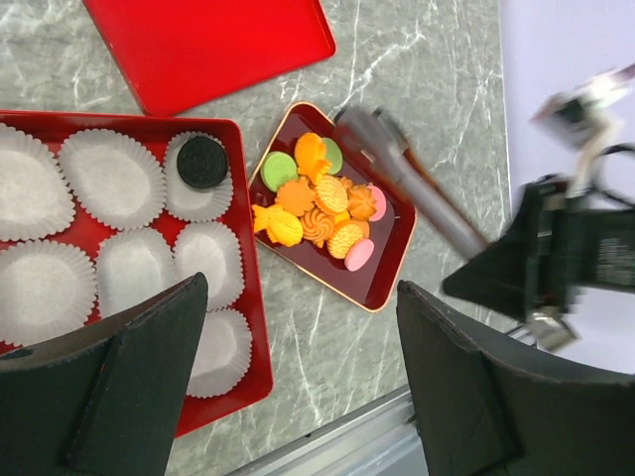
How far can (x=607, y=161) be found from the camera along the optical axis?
0.670 metres

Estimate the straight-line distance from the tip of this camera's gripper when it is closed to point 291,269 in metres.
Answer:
0.289

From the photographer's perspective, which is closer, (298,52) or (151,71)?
(151,71)

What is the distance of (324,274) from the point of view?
0.462 meters

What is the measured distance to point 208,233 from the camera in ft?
1.168

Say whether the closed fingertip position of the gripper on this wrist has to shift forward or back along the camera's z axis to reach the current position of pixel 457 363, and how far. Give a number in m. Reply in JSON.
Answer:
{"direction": "back", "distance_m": 0.064}

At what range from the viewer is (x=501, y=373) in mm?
65

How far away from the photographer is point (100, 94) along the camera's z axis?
1.054 ft

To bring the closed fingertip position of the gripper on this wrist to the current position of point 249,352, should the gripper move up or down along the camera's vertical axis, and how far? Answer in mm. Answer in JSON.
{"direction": "down", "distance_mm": 90}

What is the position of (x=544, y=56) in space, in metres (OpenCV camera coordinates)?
(0.434, -0.352, 0.731)

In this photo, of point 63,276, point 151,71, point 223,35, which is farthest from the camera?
point 223,35

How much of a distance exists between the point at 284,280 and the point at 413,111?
323 mm

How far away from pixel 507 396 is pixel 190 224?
1.047 feet

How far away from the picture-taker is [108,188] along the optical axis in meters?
0.306

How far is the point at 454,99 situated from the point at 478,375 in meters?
0.647

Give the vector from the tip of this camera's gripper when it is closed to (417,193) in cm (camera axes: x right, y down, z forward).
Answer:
(9.3, -5.8, 18.6)

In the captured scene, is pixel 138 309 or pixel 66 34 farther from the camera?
pixel 66 34

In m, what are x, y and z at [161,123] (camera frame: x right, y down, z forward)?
(-0.122, -0.092, 0.304)

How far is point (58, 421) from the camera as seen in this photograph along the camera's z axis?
65mm

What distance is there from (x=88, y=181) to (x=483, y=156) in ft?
2.042

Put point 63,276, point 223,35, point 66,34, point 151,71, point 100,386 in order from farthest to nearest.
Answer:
point 223,35
point 151,71
point 66,34
point 63,276
point 100,386

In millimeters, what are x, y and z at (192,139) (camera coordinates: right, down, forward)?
(-109, -90, 342)

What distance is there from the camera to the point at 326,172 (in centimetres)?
41.9

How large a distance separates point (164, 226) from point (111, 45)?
15.7 centimetres

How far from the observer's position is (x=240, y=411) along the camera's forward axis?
39.9cm

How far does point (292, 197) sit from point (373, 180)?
0.460ft

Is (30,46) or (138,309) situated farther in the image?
(30,46)
